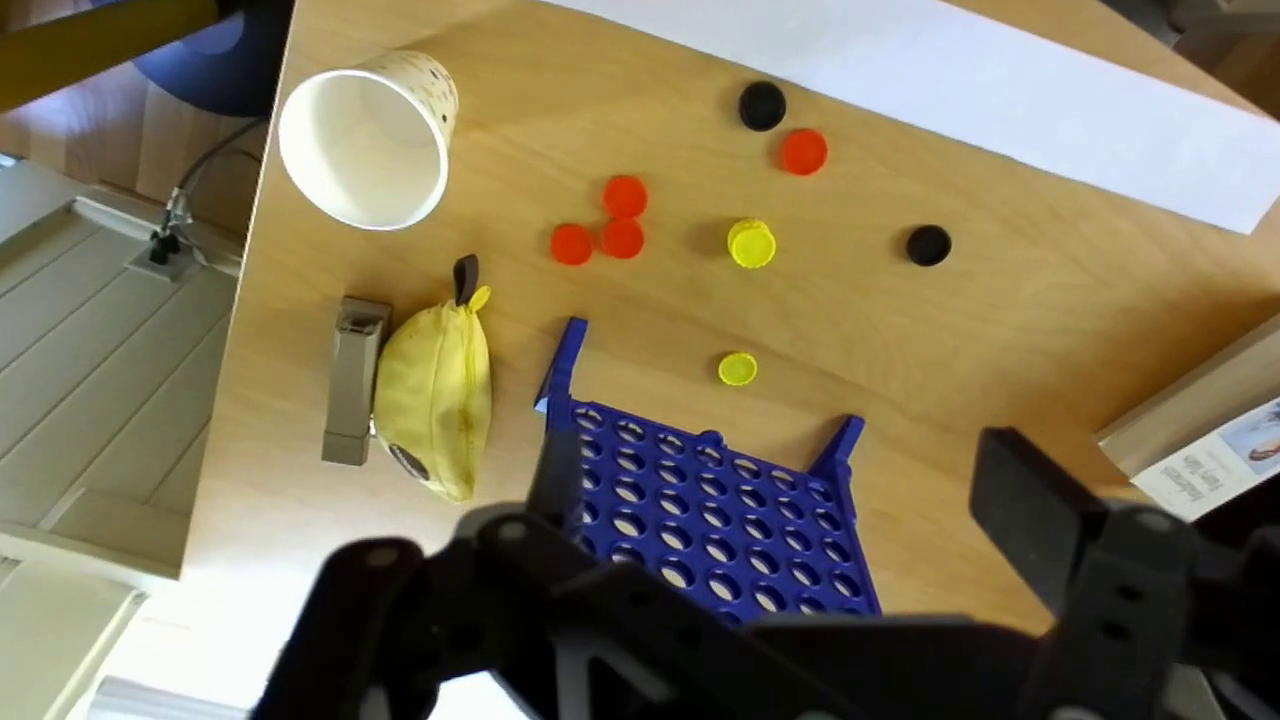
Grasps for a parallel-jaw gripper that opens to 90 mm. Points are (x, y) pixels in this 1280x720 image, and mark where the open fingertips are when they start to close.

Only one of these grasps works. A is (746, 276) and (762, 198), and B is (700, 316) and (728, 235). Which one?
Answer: A

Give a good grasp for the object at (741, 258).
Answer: [[716, 247], [784, 229]]

